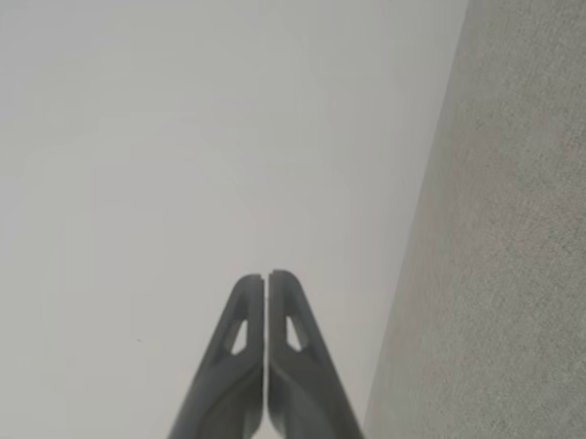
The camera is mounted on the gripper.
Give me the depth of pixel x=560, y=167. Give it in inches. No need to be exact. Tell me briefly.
Estimated at 9 inches.

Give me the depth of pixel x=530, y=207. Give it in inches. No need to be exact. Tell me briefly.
Estimated at 10 inches.

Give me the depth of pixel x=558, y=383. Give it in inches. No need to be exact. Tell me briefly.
Estimated at 9 inches.

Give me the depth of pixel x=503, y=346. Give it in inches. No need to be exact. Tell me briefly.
Estimated at 11 inches.

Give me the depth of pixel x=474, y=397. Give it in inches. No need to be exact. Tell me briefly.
Estimated at 12 inches.

